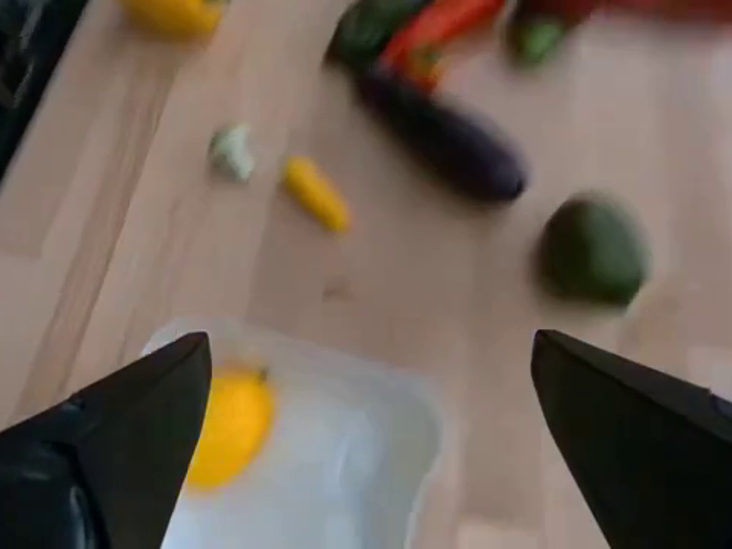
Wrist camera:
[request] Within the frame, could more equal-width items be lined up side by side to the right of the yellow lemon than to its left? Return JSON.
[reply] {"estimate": "yes"}
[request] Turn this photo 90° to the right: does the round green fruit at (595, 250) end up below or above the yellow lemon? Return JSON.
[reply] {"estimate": "below"}
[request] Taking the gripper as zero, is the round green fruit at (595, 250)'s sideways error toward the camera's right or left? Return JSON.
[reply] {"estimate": "right"}
